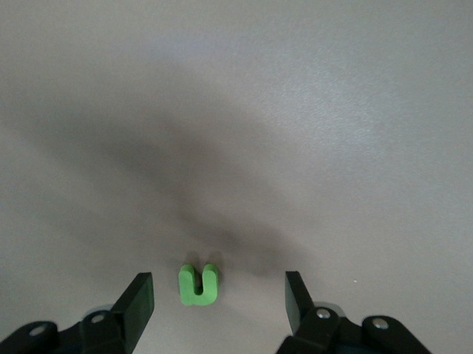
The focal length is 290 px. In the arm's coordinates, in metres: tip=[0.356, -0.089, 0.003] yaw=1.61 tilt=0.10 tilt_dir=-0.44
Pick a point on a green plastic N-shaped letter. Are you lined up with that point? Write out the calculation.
Green plastic N-shaped letter: pixel (202, 295)
Spot straight below the gripper: (221, 271)
Error right in the image ≈ -0.011 m
Error up in the image ≈ -0.013 m
Image right, in the arm's axes = (cos(yaw), sin(yaw)) = (cos(1.61), sin(1.61)) = (-0.039, 0.999)
Image up, in the arm's axes = (-sin(yaw), cos(yaw)) = (-0.999, -0.039)
Move = error right × image right + error up × image up = -0.011 × (-0.039, 0.999) + (-0.013) × (-0.999, -0.039) = (0.013, -0.010) m
New position = tip + move = (0.356, -0.089) + (0.013, -0.010) = (0.369, -0.099) m
Length of the move = √(0.013² + (-0.010)²) = 0.016 m
Lined up (within 0.02 m)? 0.016 < 0.02, so yes
